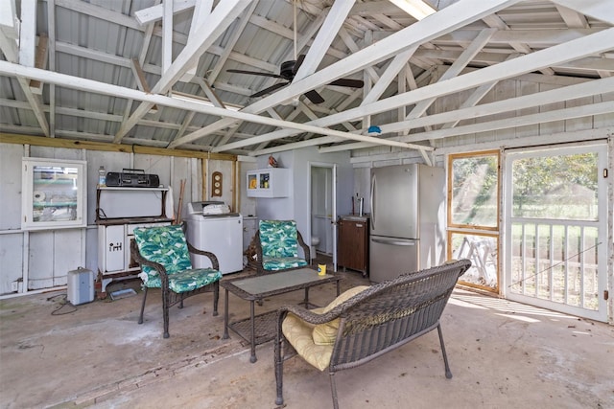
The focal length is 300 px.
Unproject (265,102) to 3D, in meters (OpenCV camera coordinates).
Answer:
(-0.40, -0.98, 2.87)

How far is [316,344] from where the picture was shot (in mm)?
1846

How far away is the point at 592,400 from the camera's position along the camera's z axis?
6.63ft

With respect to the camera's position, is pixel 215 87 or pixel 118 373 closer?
pixel 118 373

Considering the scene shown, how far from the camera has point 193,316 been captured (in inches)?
133

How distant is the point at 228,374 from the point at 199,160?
14.1ft

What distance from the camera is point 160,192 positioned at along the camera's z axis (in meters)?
5.00

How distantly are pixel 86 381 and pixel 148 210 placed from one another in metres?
3.16

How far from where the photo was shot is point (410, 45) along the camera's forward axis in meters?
1.77

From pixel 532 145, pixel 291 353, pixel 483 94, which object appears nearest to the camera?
pixel 291 353

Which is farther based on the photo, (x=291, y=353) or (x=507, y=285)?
(x=507, y=285)

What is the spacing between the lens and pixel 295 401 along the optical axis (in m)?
1.99

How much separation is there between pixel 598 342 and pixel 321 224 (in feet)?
15.8

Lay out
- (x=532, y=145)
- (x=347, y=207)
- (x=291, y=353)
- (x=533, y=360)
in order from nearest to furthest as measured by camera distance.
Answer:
(x=291, y=353) < (x=533, y=360) < (x=532, y=145) < (x=347, y=207)

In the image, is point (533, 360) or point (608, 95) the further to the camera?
point (608, 95)

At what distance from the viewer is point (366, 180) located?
6008mm

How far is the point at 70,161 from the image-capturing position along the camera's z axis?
13.4 ft

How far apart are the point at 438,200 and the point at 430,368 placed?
2.81m

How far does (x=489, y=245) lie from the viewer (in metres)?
4.24

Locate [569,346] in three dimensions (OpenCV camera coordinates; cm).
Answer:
(244, 132, 277)

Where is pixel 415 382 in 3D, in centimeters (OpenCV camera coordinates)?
(81, 132, 221)

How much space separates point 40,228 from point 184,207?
204cm

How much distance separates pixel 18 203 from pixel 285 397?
464cm
